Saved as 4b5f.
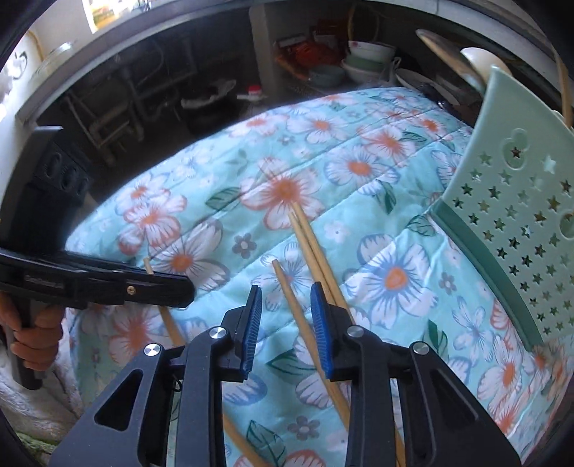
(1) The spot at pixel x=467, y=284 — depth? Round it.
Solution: 12 cm
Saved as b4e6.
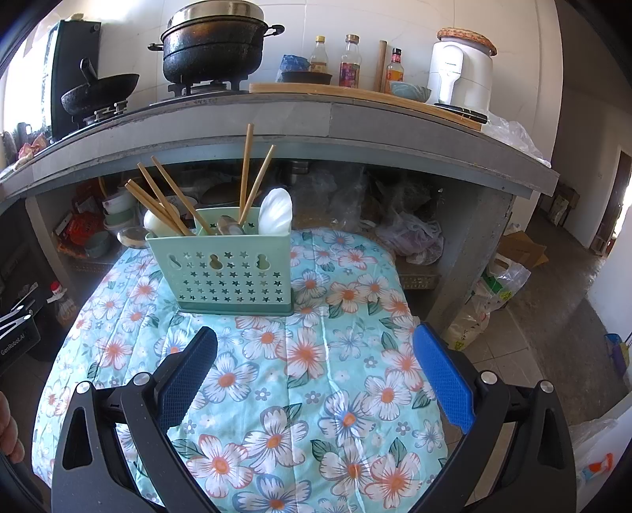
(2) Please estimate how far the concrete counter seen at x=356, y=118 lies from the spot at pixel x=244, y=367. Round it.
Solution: 38 cm
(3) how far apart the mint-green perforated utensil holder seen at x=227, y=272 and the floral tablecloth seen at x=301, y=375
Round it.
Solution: 15 cm
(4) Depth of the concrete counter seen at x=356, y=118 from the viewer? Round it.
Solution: 32 cm
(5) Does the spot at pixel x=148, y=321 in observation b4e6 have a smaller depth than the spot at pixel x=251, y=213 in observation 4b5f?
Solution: no
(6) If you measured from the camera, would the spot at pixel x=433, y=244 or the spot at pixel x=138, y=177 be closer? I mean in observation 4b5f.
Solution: the spot at pixel x=433, y=244
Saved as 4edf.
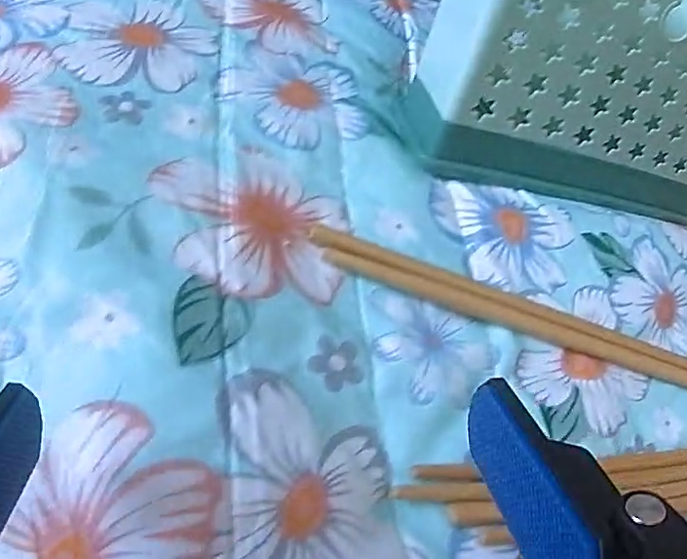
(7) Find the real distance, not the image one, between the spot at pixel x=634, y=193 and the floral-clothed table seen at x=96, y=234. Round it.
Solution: 25 cm
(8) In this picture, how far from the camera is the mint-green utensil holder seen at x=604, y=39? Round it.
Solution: 21 cm
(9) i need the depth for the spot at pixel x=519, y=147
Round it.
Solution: 25 cm
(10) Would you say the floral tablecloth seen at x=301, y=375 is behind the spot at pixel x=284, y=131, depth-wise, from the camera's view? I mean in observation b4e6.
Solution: no
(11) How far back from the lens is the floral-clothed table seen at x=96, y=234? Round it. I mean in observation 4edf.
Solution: 16 cm
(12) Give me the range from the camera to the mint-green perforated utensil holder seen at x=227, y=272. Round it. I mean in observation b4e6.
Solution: 29 cm
